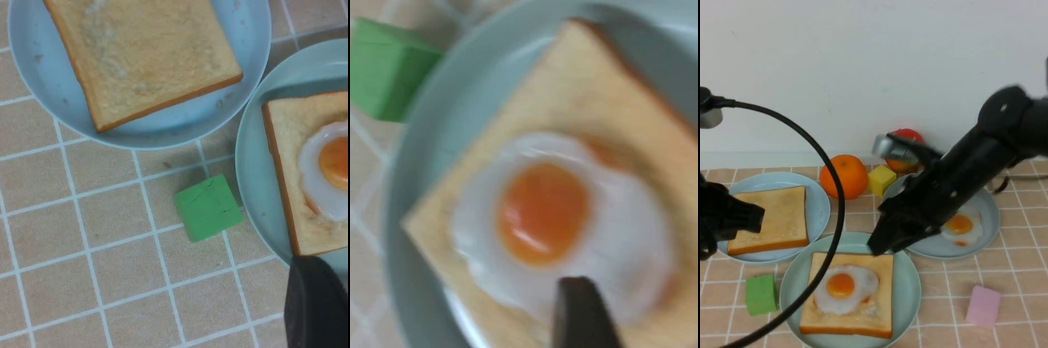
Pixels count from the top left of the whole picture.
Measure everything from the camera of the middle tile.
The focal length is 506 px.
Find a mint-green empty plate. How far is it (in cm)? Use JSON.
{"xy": [395, 216], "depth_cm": 24.0}
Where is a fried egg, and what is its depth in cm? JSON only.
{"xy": [544, 212], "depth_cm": 18.1}
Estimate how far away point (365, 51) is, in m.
0.222
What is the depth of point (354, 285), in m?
0.285
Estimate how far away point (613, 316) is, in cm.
17.4
